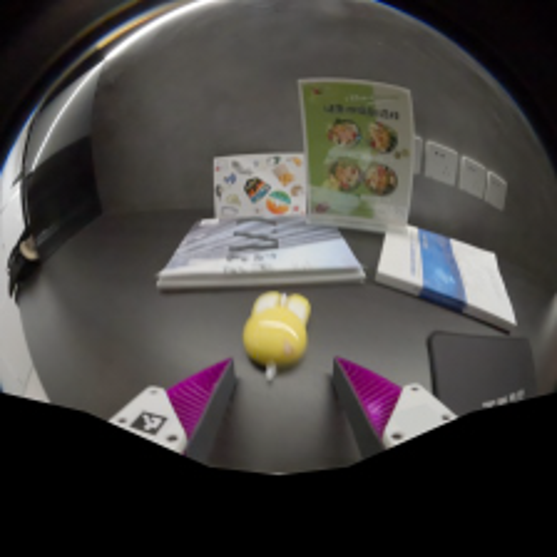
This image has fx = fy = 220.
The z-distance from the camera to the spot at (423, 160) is 342 mm.
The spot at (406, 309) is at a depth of 254 mm.
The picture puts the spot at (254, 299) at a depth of 276 mm.
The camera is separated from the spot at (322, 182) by 387 mm.
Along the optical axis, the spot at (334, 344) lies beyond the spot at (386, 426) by 153 mm.
